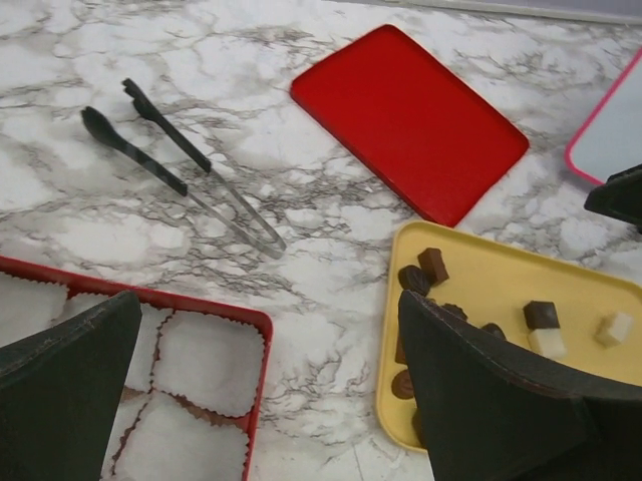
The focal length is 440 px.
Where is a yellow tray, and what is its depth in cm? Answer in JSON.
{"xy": [505, 276], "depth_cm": 45.5}
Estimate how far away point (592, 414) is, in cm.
5.6
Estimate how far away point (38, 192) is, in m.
0.397
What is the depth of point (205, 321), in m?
0.358
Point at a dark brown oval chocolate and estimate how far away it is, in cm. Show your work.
Position in the image: (413, 280)
Edge pixels: (398, 273), (429, 284)
Size in the image = √((429 − 398)² + (284 − 273)²) = 33 px
Physical size ≈ 3.1 cm
Distance = focal length × physical size ÷ size in the image = 440 × 3.1 ÷ 33 = 41.3 cm
